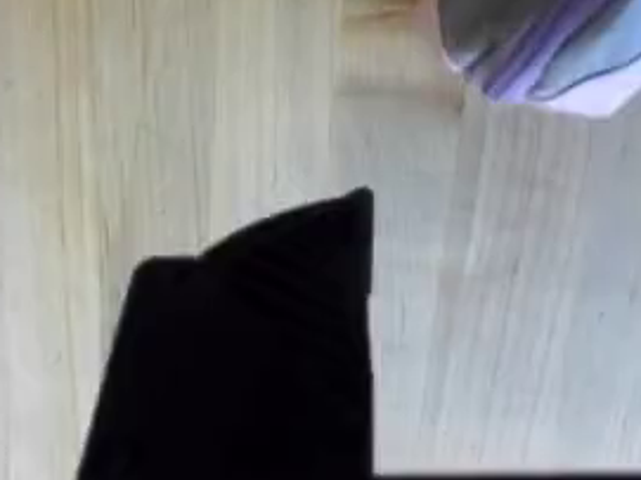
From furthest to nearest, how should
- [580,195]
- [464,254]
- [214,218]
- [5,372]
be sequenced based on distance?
1. [5,372]
2. [214,218]
3. [464,254]
4. [580,195]

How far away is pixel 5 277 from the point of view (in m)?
0.38

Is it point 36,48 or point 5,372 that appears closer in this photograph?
point 36,48

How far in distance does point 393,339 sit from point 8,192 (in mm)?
170

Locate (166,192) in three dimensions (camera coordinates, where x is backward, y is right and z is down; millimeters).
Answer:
(-339, -59, -19)

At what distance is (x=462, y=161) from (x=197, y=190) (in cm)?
10.4

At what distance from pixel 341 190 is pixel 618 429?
5.22 inches

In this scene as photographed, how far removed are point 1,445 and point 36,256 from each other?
99 millimetres

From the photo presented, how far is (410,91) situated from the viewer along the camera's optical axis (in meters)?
0.29

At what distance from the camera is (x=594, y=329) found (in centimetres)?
30.2

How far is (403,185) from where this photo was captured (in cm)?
30.7

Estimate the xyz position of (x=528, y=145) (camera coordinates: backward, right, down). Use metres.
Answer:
(-0.288, 0.071, -0.032)

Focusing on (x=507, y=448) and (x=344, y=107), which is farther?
(x=507, y=448)

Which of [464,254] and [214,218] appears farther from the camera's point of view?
[214,218]

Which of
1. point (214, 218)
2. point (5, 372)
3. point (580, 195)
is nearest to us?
point (580, 195)

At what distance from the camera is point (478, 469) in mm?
335

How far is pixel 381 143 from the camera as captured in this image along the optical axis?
304 millimetres

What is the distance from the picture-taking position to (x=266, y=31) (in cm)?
30.5

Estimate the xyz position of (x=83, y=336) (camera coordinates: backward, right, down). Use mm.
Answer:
(-374, -99, 40)

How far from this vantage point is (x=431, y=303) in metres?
0.32

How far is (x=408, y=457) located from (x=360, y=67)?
0.15 m

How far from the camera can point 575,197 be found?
0.29 metres

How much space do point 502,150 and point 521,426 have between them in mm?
106
